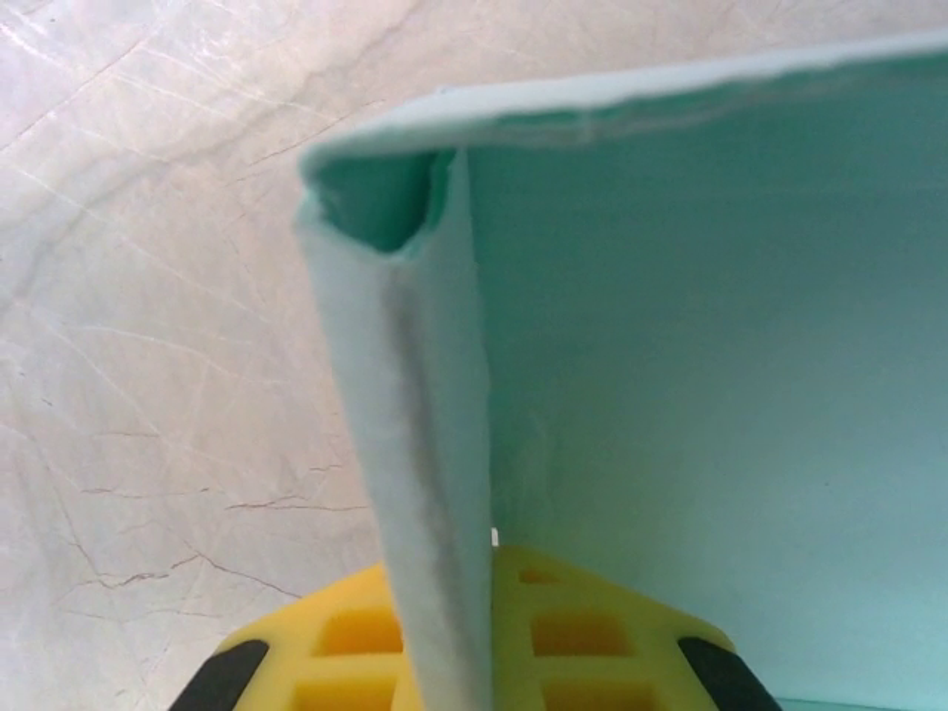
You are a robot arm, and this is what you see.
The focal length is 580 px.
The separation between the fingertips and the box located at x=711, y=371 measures 6.6 centimetres.
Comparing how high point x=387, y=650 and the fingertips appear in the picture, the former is lower.
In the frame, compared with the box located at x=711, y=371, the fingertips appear lower.
